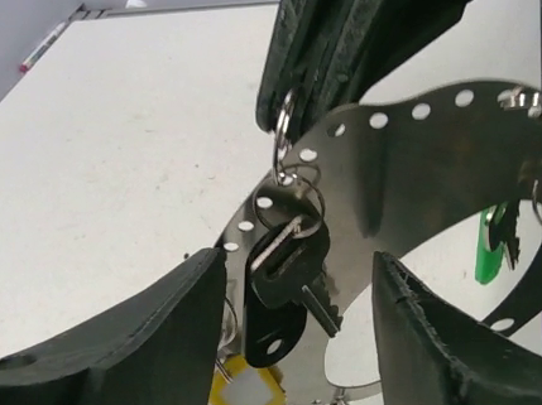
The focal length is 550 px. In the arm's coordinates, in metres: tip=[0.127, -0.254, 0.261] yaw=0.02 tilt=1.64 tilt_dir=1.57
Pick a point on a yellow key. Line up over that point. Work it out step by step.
Yellow key: pixel (245, 394)
Spot straight below the gripper: (296, 260)
Offset right in the picture ≈ -0.026 m
Offset up in the picture ≈ -0.017 m
Picture right, in the arm's axes = (cos(yaw), sin(yaw)) = (cos(0.02), sin(0.02)) = (1.000, 0.020)
Picture up, in the arm's axes = (-sin(yaw), cos(yaw)) = (-0.020, 1.000)
Move = offset right × picture right + offset up × picture up = -0.026 × (1.000, 0.020) + (-0.017) × (-0.020, 1.000) = (-0.026, -0.018) m
Target = tip + move = (0.127, -0.254) + (-0.026, -0.018) = (0.101, -0.272) m
Length of the move = √((-0.026)² + (-0.018)²) = 0.032 m
Lined up before moving (within 0.02 m)? 0.032 ≥ 0.02, so no
